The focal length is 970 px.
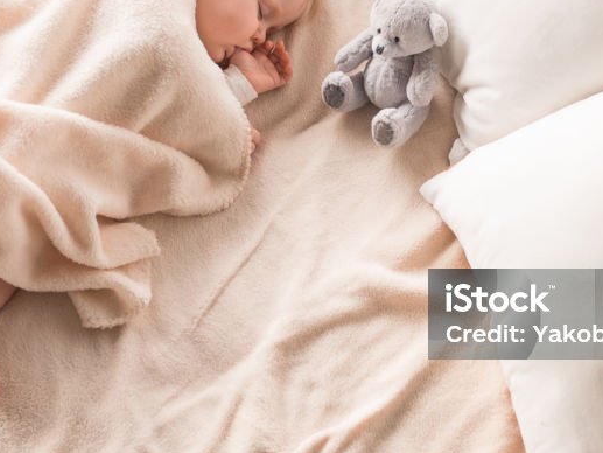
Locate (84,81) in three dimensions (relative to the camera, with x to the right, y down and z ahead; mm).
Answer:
(-259, -173, 1154)

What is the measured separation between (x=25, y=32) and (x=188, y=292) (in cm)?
38

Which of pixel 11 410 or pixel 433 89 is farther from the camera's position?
pixel 433 89

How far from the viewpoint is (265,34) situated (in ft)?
4.54

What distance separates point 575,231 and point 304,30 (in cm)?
56

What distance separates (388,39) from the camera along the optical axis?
125cm

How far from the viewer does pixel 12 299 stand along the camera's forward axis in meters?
1.15

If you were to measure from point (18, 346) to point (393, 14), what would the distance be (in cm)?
61

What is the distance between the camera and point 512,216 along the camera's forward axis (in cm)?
108

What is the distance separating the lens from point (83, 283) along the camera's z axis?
112 centimetres

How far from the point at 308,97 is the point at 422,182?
0.22m

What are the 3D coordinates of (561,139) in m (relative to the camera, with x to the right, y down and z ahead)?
(0.29, -0.10, 1.08)

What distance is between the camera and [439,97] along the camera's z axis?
134cm

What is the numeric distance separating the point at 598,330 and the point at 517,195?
0.18m

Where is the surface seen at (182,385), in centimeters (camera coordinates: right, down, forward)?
(-14, 18, 112)

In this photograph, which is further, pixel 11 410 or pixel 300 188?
pixel 300 188

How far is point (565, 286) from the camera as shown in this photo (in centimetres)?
102

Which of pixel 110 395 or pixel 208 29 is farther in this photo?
pixel 208 29

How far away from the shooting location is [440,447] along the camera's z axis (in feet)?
3.54

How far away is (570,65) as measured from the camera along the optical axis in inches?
45.9

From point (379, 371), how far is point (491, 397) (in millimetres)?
129
